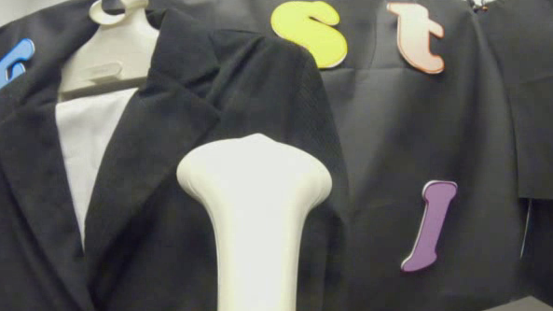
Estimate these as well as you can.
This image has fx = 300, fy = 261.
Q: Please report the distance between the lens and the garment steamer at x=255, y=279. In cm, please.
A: about 10 centimetres
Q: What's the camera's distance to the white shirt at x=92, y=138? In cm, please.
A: about 19 centimetres
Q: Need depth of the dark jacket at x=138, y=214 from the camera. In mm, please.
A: about 168 millimetres
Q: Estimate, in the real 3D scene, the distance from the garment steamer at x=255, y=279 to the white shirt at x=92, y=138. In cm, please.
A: about 17 centimetres
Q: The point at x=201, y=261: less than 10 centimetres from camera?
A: no
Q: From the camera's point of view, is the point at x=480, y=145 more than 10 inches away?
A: yes
